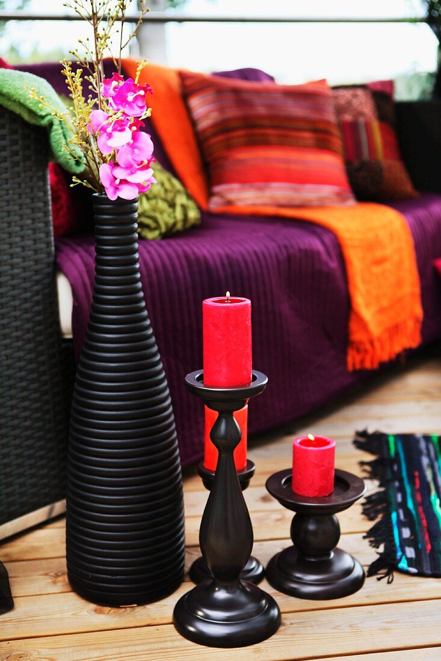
Judging by eye, the black ribbed vase at pixel x=123, y=436 is 1.80 m from the camera.
Judging by eye, the black candlestick at pixel x=226, y=539 is 1.72 m from the camera.
Judging by eye, the red pillar candle at pixel x=227, y=341 is 1.68 m from the camera.
